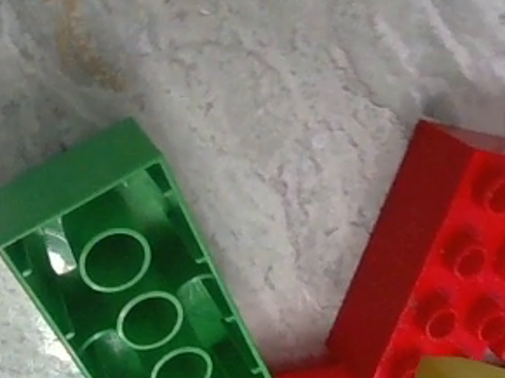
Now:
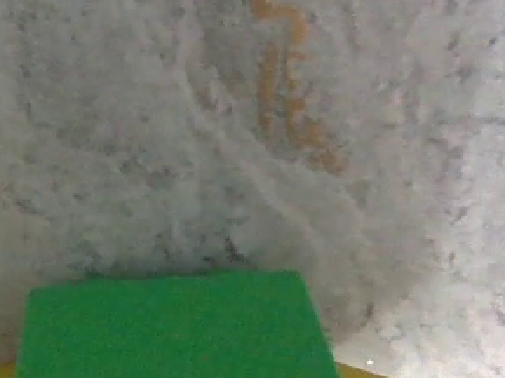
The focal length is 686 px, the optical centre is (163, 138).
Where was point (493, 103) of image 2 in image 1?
[205, 32]
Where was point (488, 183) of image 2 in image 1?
[219, 84]
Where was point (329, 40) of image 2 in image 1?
[92, 7]
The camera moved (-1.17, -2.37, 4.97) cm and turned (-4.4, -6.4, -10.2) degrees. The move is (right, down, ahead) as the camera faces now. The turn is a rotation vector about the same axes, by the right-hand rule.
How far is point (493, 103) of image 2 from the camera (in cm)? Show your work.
In image 1: (205, 32)
Lens distortion: small
With the camera's turn undone = (205, 32) rotated by (4.4, 6.4, 10.2) degrees = (307, -8)
Shift in x = 307 - 493 = -186 px
Pixels from centre = 307 - 163 = 144 px
Depth = (focal length * move right - pixels from centre * move ahead) / shift = (686 * (-1.17) - 144 * 4.97) / (-186) = (-802.62 - 715.68) / (-186) = -1518.3 / (-186) = 8.2 cm
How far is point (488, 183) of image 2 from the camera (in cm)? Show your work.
In image 1: (219, 84)
Lens distortion: small
With the camera's turn undone = (219, 84) rotated by (4.4, 6.4, 10.2) degrees = (311, 47)
Shift in x = 311 - 488 = -177 px
Pixels from centre = 311 - 163 = 148 px
Depth = (focal length * move right - pixels from centre * move ahead) / shift = (686 * (-1.17) - 148 * 4.97) / (-177) = (-802.62 - 735.56) / (-177) = -1538.18 / (-177) = 8.7 cm
